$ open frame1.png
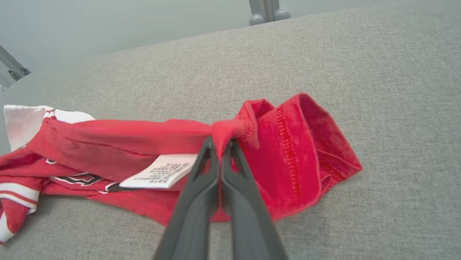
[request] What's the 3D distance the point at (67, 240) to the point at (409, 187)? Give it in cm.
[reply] 30.5 cm.
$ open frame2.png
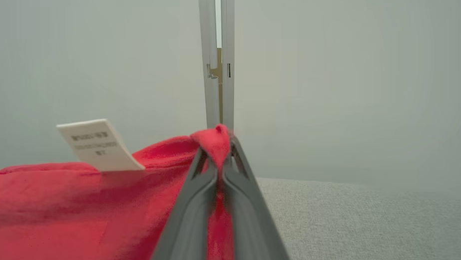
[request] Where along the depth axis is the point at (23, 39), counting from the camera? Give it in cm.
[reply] 63.2 cm.
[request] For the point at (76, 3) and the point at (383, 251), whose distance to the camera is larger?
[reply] The point at (76, 3).
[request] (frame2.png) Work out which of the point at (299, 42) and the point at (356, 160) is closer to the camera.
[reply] The point at (299, 42).
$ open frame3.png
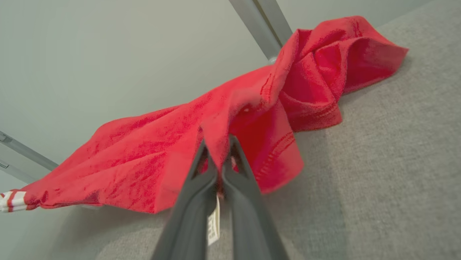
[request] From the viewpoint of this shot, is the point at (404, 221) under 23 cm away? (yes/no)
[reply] Yes.
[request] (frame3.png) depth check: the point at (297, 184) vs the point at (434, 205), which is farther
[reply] The point at (297, 184).
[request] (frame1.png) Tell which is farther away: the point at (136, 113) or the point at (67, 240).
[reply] The point at (136, 113).
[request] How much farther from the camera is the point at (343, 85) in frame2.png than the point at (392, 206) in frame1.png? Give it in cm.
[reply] 41.2 cm.
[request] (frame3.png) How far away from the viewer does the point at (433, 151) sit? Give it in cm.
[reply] 14.8 cm.
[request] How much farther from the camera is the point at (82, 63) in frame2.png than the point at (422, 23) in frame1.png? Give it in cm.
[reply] 34.9 cm.
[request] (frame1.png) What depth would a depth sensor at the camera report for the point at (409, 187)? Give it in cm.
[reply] 18.9 cm.
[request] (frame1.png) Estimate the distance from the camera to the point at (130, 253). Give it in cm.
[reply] 21.0 cm.
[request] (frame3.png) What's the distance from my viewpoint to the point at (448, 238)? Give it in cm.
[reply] 12.0 cm.
